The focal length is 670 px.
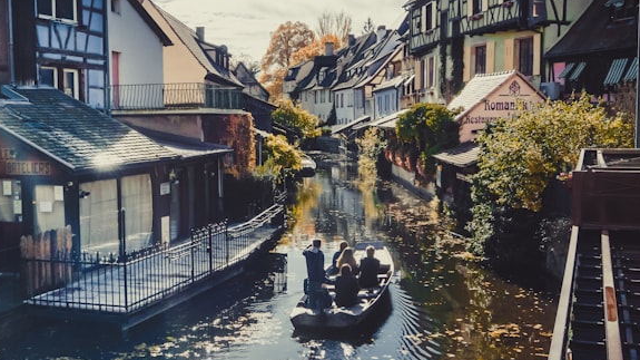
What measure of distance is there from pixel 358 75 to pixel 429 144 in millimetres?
38375

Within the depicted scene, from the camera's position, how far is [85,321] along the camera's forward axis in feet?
47.9

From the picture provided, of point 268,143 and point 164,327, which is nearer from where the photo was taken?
point 164,327

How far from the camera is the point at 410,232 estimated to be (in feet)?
90.8

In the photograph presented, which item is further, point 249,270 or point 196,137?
point 196,137

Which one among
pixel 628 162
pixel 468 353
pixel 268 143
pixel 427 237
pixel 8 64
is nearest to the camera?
pixel 628 162

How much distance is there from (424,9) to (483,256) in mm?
27611

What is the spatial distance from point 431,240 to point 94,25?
15360mm

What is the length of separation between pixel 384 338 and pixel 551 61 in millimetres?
20988

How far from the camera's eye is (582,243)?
7.95 m

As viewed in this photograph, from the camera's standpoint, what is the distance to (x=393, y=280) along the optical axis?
66.8 feet

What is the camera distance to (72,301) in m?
14.6

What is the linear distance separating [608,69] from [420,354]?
18.5 meters

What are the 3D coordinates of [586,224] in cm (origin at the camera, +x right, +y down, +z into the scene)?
(297, 51, 804)

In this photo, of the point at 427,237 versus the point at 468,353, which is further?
the point at 427,237

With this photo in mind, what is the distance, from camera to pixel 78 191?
17.2 metres

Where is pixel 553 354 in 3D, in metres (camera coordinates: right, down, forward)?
(1.40, 1.06, 4.26)

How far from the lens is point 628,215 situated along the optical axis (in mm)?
7889

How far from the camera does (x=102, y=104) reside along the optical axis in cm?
2631

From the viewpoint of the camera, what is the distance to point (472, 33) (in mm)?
38366

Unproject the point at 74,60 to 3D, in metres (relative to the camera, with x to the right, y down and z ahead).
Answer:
(-9.18, -4.46, 24.36)

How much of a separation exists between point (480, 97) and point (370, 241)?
1089cm

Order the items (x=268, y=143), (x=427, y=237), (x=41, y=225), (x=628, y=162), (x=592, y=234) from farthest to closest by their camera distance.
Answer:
(x=268, y=143) > (x=427, y=237) > (x=41, y=225) > (x=628, y=162) > (x=592, y=234)
